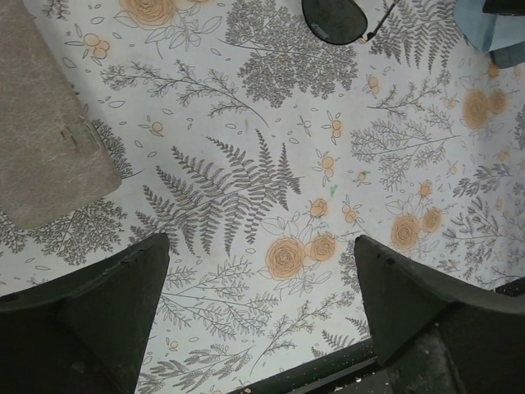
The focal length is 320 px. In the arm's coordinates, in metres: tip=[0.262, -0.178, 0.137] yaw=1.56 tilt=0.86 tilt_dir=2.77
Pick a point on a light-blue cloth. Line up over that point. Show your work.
Light-blue cloth: at (490, 32)
Going straight down, the gripper lands at: (202, 211)
Gap right in the picture: about 0.309 m
Gap up in the picture: about 0.188 m
Picture right, in the arm's axes = (cos(yaw), sin(yaw)) = (cos(1.56), sin(1.56)) = (0.011, 1.000)
Picture up, in the arm's axes = (-sin(yaw), cos(yaw)) = (-1.000, 0.011)
Move = gap right * picture right + gap up * picture up = 0.309 * (0.011, 1.000) + 0.188 * (-1.000, 0.011) = (-0.185, 0.311) m
New position = tip + move = (0.262, -0.178) + (-0.185, 0.311) = (0.077, 0.133) m
Distance to move = sqrt((-0.185)^2 + 0.311^2) = 0.362 m
Lined up already (within 0.02 m)? 0.362 >= 0.02, so no
